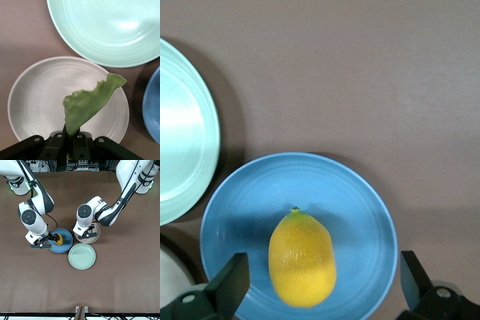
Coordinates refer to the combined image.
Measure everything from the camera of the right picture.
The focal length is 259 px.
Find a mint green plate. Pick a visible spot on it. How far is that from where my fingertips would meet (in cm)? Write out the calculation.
Where the fingertips would meet: pixel (325, 255), depth ≈ 16.4 cm
Mint green plate: pixel (168, 126), depth ≈ 26.0 cm
Ahead = object depth − fingertip depth = 26.0 − 16.4 = 9.6 cm
Right of the fingertips ≈ -16.6 cm
Down from the fingertips ≈ -9.5 cm
Total distance = √(ahead² + right² + down²) = √(9.6² + (-16.6)² + (-9.5)²) = 21.4 cm
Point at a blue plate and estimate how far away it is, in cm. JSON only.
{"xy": [347, 200], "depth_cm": 25.5}
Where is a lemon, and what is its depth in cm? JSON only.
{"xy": [301, 259], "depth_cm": 21.1}
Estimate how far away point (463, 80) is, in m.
0.24
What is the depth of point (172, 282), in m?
0.28
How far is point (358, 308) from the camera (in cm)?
26.2
